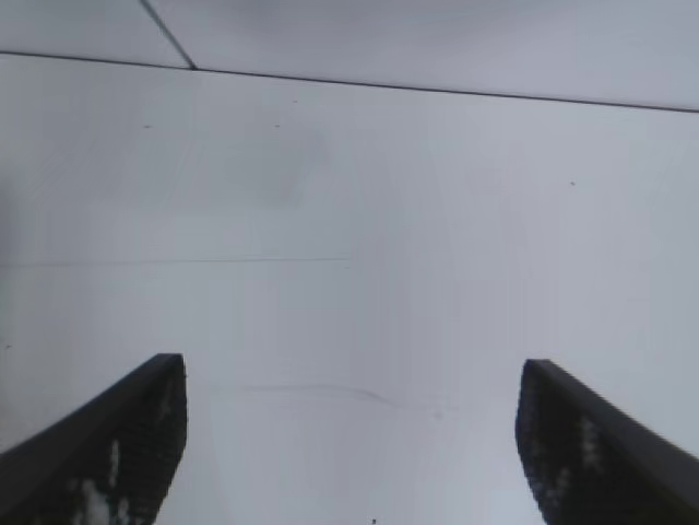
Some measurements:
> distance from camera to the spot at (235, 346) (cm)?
Around 30.2 centimeters.
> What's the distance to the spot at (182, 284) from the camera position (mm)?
Around 304 millimeters.
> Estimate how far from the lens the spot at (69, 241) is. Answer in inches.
Around 12.0 inches.
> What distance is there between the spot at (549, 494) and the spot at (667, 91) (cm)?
Around 28.1 centimeters.
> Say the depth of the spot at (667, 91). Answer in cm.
Around 31.2 centimeters.
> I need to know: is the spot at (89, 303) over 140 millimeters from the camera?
Yes.
